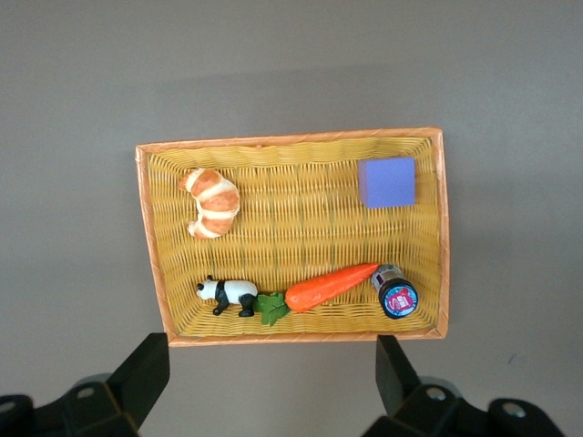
Question: distance pixel (291, 83) and pixel (467, 333)
(A) 21.5 centimetres (B) 46.5 centimetres (C) 31.6 centimetres
Answer: B

Question: From where this photo was taken, how far away is pixel (467, 333)?
(A) 55.0 centimetres (B) 121.0 centimetres (C) 25.0 centimetres
Answer: A

Question: Depth to pixel (291, 83), please.
(A) 99.0 centimetres (B) 49.6 centimetres (C) 24.9 centimetres
Answer: B

Question: How far is pixel (77, 305) from where the picture was taken?
(A) 56.3 centimetres (B) 37.9 centimetres (C) 25.5 centimetres (D) 83.5 centimetres
Answer: A

Question: how far pixel (77, 305) from pixel (496, 148)
(A) 68.3 centimetres (B) 118.3 centimetres
Answer: A

Question: Less than 30 centimetres between the lens and pixel (559, 394)?
(A) No (B) Yes
Answer: A

